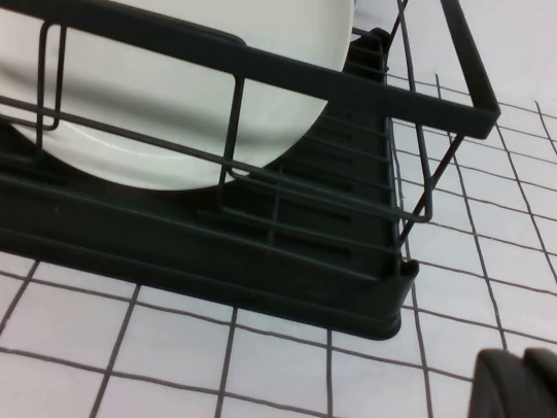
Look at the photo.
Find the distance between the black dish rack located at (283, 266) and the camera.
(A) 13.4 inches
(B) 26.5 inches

A

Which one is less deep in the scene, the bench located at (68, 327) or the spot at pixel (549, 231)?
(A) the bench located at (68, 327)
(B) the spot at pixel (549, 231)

A

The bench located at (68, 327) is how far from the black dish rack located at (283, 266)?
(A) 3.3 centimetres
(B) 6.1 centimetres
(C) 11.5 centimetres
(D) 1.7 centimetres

C

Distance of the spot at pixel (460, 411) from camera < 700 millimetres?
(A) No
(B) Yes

B

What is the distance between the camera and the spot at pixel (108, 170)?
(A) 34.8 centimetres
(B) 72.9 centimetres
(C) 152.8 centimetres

A

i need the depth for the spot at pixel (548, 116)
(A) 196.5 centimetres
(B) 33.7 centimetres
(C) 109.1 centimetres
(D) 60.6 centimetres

D

